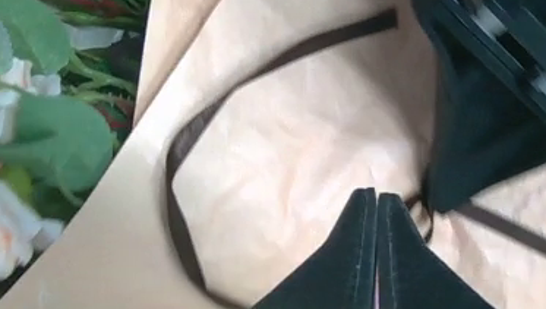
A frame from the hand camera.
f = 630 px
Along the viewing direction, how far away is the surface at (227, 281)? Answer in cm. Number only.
29.7
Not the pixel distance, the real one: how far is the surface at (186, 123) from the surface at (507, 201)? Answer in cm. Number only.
16.6
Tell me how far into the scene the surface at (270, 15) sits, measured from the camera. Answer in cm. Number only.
27.9
